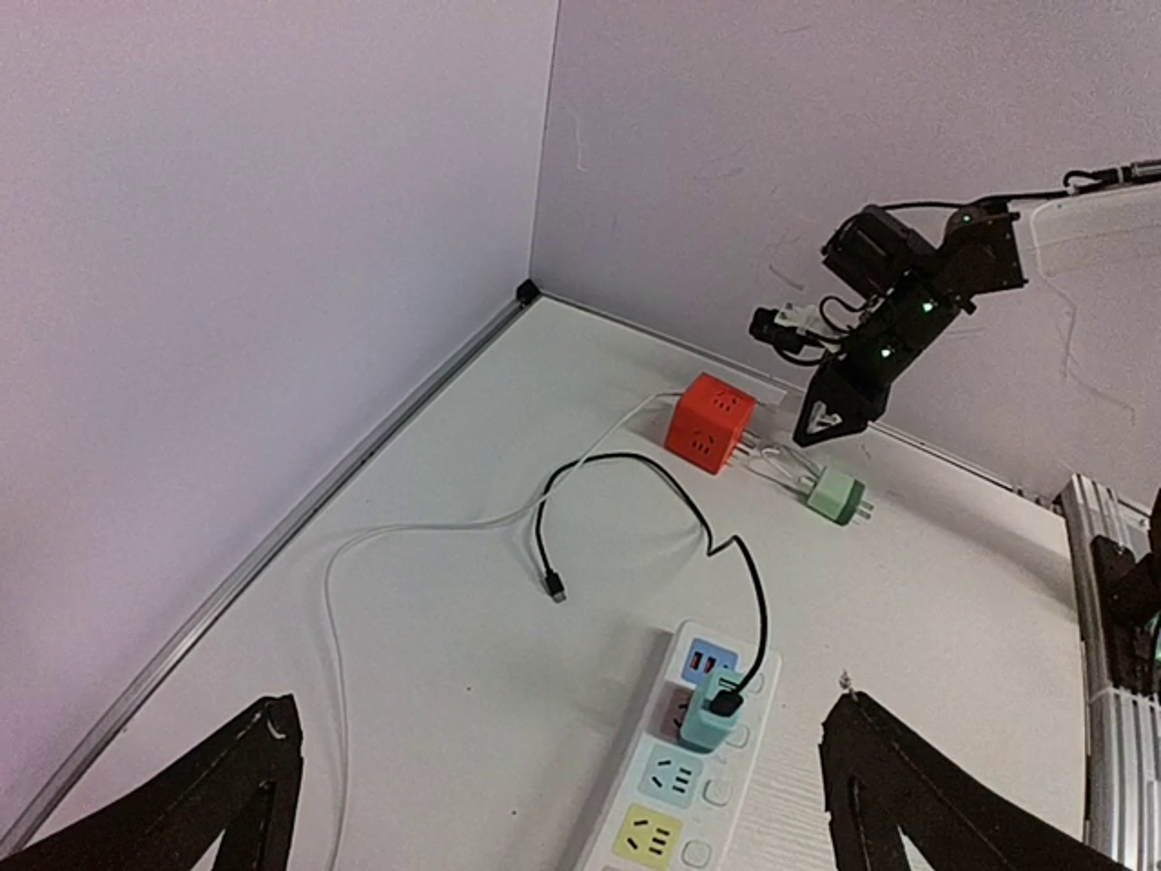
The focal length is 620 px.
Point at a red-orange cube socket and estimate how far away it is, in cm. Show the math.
Location: (712, 416)
Edges: (689, 459), (726, 384)
Size in the image = √((726 - 689)² + (459 - 384)²) = 84 px
True size ≈ 7.7 cm
Depth = focal length × true size / size in the image = 620 × 7.7 / 84 = 56.8 cm
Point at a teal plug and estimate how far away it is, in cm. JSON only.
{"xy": [702, 730], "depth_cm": 32.0}
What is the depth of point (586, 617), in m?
0.44
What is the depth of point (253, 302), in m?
0.37
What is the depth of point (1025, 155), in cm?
43.3
